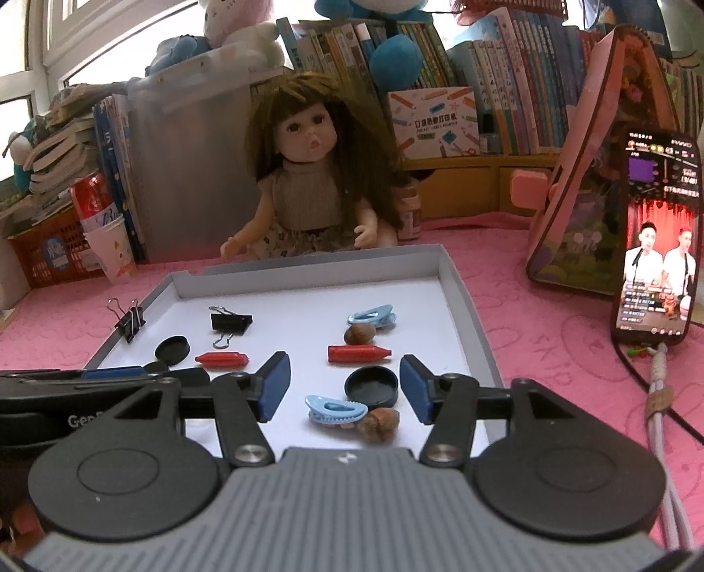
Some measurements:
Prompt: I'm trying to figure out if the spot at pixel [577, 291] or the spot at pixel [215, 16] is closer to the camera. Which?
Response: The spot at pixel [577, 291].

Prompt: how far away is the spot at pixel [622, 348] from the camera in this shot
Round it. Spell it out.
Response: Nineteen centimetres.

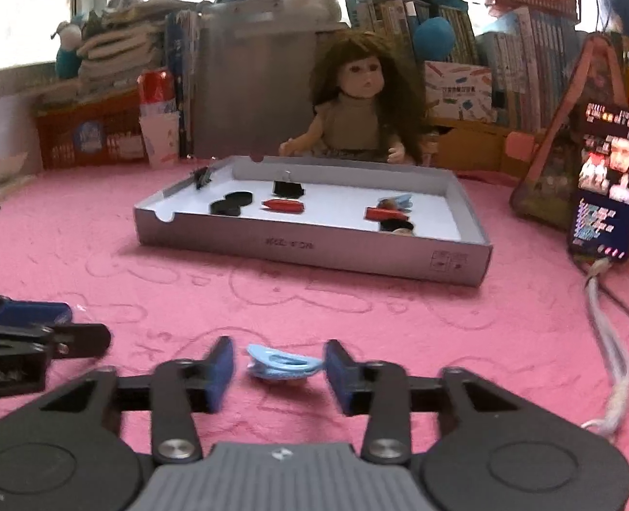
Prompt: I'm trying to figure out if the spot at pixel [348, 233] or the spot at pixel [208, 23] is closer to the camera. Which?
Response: The spot at pixel [348, 233].

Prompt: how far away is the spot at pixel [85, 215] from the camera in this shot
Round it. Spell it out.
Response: Thirty-eight centimetres.

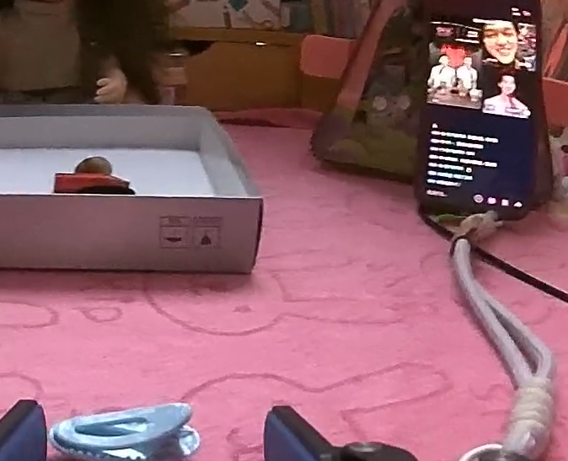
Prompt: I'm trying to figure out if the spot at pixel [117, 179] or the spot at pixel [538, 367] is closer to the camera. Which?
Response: The spot at pixel [538, 367].

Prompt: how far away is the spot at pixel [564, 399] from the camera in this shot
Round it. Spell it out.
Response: Twenty-one centimetres.

